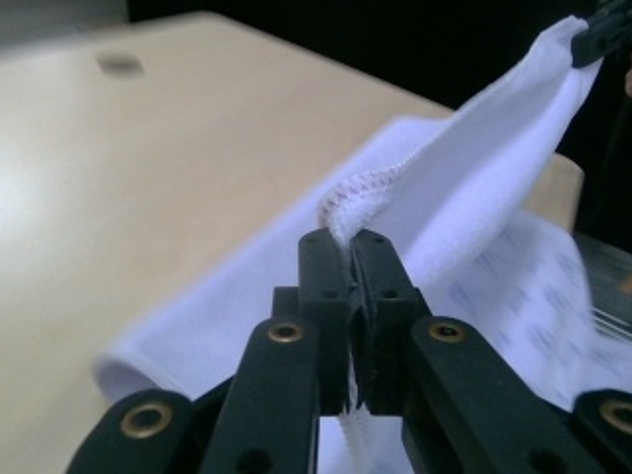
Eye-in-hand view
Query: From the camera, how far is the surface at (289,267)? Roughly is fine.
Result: 298 millimeters.
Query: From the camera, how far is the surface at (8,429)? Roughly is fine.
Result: 194 millimeters.
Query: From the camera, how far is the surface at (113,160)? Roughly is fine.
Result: 356 millimeters.
